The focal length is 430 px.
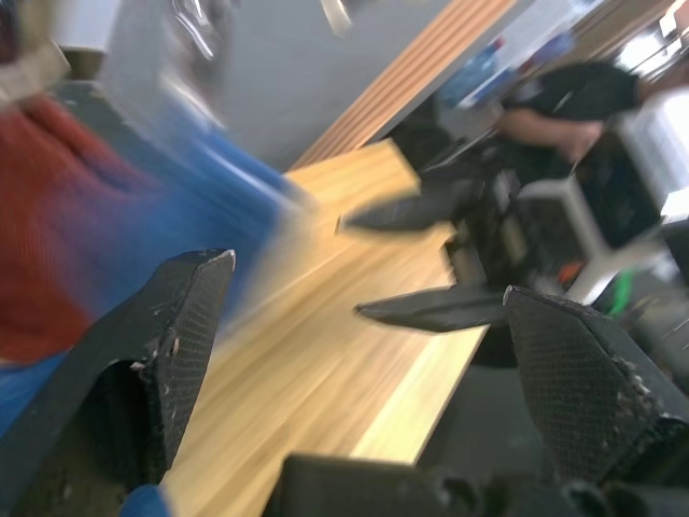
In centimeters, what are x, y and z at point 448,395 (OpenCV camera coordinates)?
(10.4, 13.5, 41.3)

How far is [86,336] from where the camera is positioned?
63 millimetres

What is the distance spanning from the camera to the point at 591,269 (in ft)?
0.558

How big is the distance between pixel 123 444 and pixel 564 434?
77mm

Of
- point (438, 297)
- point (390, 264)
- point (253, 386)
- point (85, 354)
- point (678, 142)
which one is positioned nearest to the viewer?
point (85, 354)

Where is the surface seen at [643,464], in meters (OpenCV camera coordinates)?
(0.045, 0.031, 0.062)

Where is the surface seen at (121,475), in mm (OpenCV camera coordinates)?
(-34, 33, 63)

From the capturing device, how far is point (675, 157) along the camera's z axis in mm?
130

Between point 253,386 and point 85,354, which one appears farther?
point 253,386

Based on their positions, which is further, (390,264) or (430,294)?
(390,264)

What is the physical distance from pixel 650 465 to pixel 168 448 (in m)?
0.075

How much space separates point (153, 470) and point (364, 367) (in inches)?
12.48

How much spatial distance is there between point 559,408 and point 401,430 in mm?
308

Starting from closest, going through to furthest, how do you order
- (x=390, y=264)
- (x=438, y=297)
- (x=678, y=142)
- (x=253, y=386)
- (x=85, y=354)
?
(x=85, y=354), (x=678, y=142), (x=438, y=297), (x=253, y=386), (x=390, y=264)

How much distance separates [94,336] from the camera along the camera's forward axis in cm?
6.3

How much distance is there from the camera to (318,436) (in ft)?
1.060

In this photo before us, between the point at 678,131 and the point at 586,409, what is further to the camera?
the point at 678,131

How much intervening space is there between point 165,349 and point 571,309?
0.075 metres

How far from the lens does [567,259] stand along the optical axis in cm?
17.4

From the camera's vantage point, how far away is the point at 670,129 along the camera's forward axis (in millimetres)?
133

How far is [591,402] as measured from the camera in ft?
0.237

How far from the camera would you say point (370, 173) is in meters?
0.558
